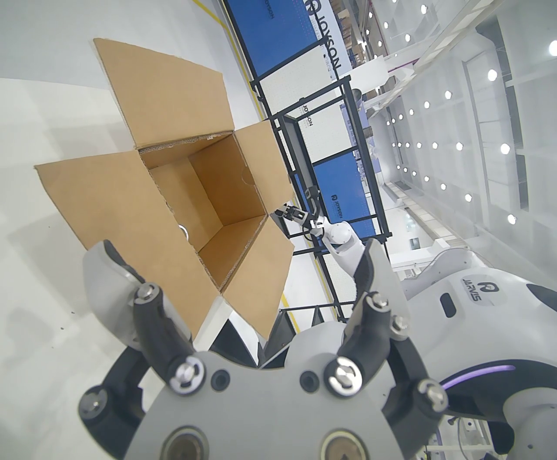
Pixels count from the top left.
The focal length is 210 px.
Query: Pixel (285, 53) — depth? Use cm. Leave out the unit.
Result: 269.1
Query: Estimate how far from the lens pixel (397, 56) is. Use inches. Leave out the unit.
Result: 142.6
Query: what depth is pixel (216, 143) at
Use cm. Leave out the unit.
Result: 52.2
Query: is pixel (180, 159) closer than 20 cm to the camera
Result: Nope.
